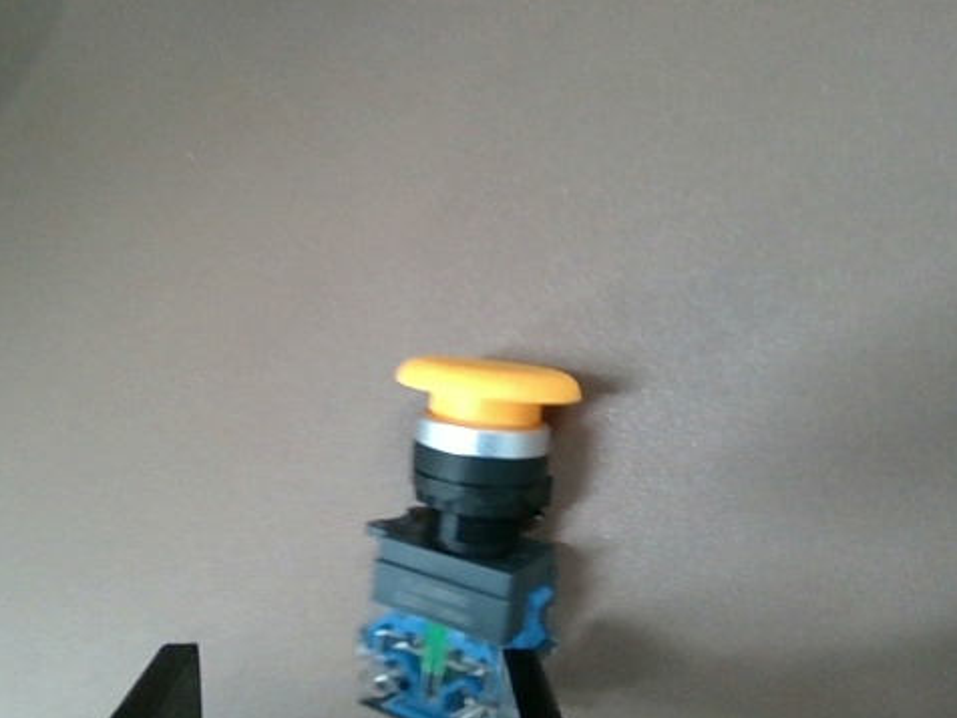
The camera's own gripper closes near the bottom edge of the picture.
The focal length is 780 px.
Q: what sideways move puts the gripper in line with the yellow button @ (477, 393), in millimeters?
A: 27 mm to the right.
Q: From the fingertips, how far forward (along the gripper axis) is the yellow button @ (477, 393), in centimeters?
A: 1.3 cm.
